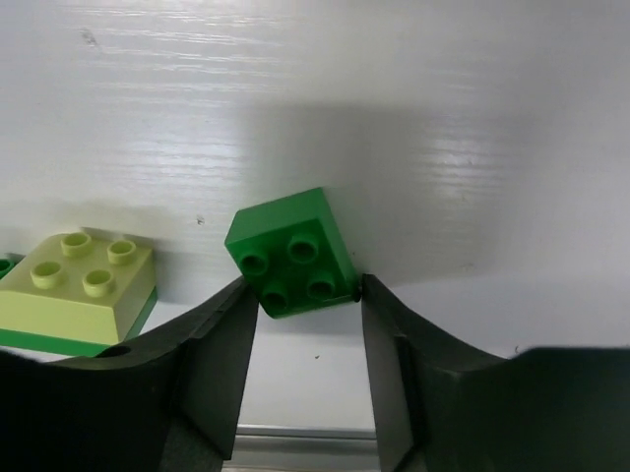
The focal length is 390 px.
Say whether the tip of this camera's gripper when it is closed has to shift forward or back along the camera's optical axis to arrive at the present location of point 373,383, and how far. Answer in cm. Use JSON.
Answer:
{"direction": "back", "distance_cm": 3.4}

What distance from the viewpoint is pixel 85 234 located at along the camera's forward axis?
137 millimetres

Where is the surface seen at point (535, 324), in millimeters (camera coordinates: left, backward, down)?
(-89, -161, 39)

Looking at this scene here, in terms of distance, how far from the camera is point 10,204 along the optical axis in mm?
135

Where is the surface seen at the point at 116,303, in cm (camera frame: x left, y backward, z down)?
(6.6, -12.1, 2.2)

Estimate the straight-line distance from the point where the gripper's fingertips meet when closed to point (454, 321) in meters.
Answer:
0.06

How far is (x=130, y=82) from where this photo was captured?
0.360 ft

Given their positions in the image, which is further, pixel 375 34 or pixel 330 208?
pixel 330 208

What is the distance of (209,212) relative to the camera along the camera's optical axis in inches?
5.28

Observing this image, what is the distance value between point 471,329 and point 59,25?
0.577ft

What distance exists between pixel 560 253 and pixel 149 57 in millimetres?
149

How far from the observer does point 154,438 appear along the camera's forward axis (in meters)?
0.06

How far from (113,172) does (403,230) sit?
9.9cm

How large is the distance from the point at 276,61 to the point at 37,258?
0.341 feet

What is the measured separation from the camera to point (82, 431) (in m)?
0.05

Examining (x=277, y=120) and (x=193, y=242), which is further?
(x=193, y=242)

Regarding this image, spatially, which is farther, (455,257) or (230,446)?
(455,257)

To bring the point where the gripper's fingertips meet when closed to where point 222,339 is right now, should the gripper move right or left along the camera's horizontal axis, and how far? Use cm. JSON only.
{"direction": "left", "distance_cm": 2.0}

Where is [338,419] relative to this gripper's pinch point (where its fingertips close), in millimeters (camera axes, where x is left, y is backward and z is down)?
(-14, -58, 82)

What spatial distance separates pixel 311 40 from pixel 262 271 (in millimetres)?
68

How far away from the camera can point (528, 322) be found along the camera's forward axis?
160 millimetres

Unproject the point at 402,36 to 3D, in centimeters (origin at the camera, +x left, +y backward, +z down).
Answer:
(-2.1, -10.1, -5.2)

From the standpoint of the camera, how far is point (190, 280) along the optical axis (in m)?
0.15

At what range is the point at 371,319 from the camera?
0.12 metres

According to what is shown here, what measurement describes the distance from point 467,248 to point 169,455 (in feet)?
0.36
